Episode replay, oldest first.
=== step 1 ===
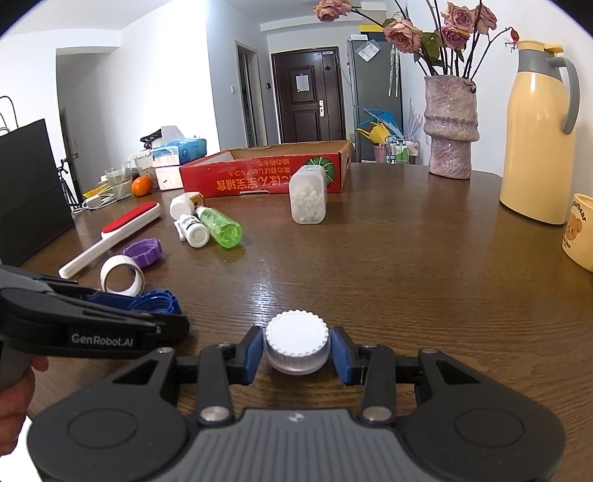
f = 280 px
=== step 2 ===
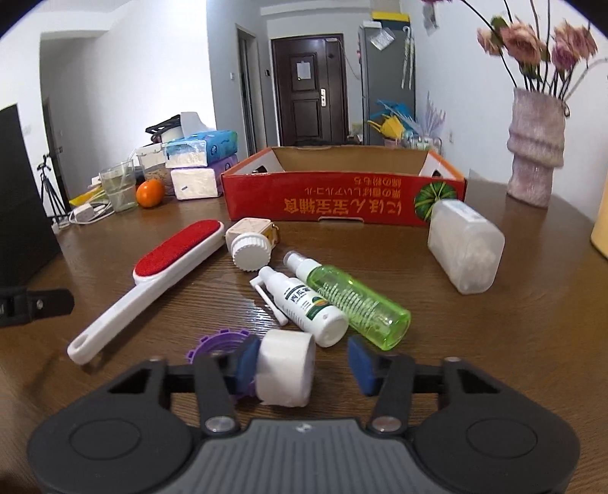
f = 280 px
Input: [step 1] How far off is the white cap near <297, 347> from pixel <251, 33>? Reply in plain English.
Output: Straight-line distance, pixel <251, 33> to the white cap near <297, 347>: 4.69 m.
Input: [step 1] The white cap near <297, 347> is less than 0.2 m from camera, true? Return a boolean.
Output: True
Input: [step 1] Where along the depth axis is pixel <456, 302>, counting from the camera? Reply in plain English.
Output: The camera is separated from pixel <456, 302> by 0.20 m.
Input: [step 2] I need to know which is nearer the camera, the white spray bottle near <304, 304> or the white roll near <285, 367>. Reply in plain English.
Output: The white spray bottle near <304, 304> and the white roll near <285, 367> differ in depth, and the closer of them is the white roll.
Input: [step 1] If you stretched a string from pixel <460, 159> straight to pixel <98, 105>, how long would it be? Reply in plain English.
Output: In the real scene, pixel <460, 159> and pixel <98, 105> are separated by 4.28 m, point to point.
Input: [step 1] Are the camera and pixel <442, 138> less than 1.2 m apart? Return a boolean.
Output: True
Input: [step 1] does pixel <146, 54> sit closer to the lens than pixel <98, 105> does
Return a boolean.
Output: True
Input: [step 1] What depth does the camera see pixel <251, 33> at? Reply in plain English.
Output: Pixel <251, 33> has a depth from the camera of 3.04 m.
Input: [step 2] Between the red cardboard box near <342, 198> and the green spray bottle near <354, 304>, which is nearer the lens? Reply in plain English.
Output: Checking the green spray bottle near <354, 304> against the red cardboard box near <342, 198>, the one with less depth is the green spray bottle.
